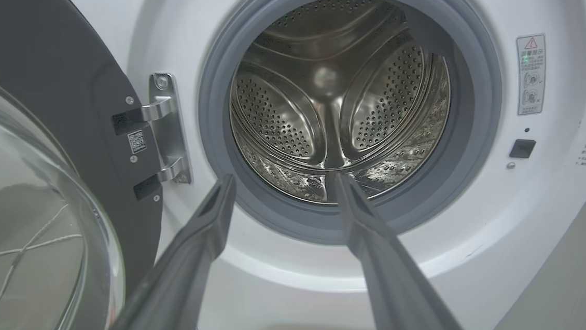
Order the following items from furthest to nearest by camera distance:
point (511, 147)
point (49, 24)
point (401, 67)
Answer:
point (401, 67) → point (511, 147) → point (49, 24)

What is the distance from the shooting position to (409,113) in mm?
664

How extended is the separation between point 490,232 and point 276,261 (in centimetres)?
30.4

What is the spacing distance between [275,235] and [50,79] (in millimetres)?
303

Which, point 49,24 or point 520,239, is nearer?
point 49,24

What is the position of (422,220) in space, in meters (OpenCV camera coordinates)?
(0.175, 0.076, 0.346)

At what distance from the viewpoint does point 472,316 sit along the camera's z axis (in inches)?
16.14

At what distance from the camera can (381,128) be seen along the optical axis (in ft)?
2.275

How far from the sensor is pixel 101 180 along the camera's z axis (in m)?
0.225

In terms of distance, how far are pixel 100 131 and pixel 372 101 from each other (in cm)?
59.5

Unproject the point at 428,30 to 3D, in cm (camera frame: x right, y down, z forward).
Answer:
(14.7, -14.7, 27.7)

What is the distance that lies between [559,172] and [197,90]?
41.9 centimetres

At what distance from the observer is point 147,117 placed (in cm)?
26.3

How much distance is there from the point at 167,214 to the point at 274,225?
0.150m

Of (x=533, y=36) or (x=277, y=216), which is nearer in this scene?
(x=533, y=36)

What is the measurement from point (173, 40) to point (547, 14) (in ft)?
1.186

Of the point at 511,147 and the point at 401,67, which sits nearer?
the point at 511,147

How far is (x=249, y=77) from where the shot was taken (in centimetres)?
64.2

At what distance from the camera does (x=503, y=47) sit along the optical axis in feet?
0.796

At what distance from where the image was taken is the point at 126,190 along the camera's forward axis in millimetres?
252

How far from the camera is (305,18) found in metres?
0.563

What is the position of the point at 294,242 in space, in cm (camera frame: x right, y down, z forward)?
(0.1, 11.7, 38.5)

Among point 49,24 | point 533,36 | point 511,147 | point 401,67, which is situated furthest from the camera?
point 401,67
